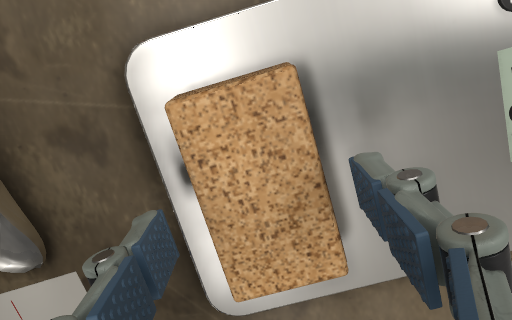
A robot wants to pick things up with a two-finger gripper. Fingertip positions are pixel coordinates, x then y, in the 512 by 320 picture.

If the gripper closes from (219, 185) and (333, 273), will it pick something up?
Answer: No

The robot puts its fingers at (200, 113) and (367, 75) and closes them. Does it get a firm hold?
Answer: No

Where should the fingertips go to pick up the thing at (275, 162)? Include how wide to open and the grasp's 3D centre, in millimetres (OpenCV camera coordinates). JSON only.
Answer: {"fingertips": [[186, 200], [340, 158]], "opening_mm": 84, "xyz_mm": [3, 10, 220]}

